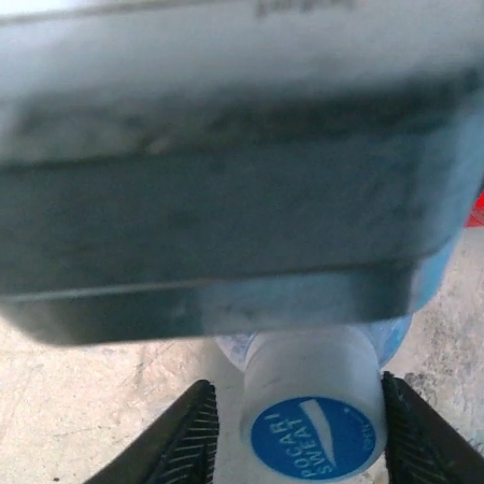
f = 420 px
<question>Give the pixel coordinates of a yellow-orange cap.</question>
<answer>Yellow-orange cap not found</answer>
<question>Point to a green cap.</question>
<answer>No green cap in view</answer>
